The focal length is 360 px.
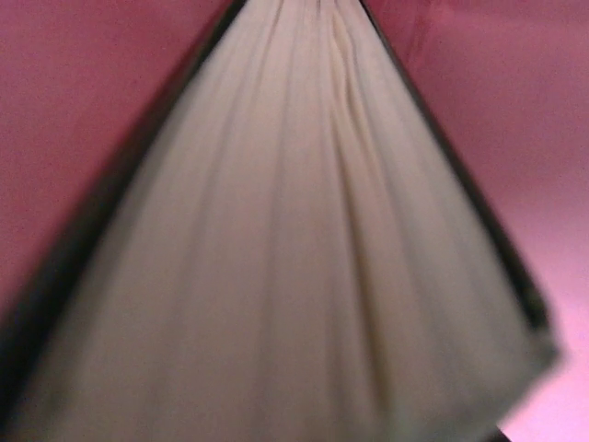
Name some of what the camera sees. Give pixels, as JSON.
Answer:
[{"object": "book", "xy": [294, 258]}]

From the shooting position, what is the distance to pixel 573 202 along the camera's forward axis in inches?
5.79

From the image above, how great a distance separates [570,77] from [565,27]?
0.02 metres

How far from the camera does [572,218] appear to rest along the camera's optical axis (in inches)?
5.82

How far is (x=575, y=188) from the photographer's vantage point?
0.479 feet

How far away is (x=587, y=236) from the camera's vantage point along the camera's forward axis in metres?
0.14

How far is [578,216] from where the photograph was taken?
0.480 ft

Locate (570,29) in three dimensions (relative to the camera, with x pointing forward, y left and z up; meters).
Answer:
(0.143, -0.109, 0.077)

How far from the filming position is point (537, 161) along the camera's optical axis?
0.16m

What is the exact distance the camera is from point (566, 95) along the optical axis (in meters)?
0.15

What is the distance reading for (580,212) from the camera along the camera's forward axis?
145 millimetres

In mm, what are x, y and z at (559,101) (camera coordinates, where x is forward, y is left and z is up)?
(149, -109, 50)
